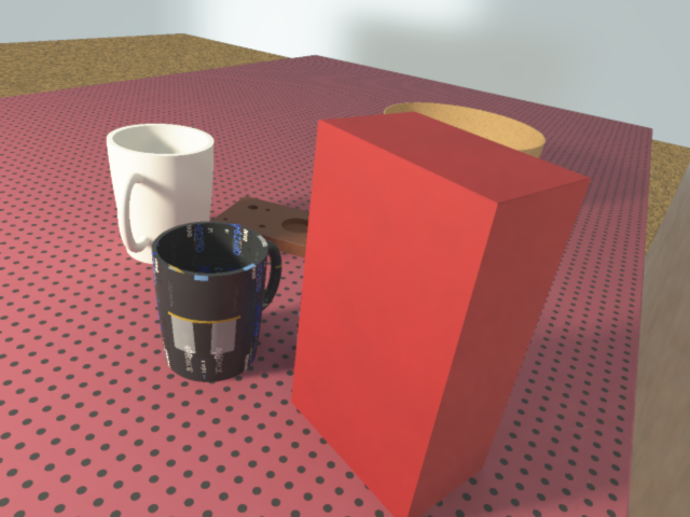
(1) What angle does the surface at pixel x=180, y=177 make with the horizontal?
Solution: 88 degrees
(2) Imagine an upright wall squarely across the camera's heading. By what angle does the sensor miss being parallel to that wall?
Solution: 29 degrees
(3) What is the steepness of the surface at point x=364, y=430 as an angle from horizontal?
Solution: 90 degrees
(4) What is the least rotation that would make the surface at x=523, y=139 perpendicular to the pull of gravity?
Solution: 81 degrees
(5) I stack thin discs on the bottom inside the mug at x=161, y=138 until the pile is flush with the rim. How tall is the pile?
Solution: 117mm
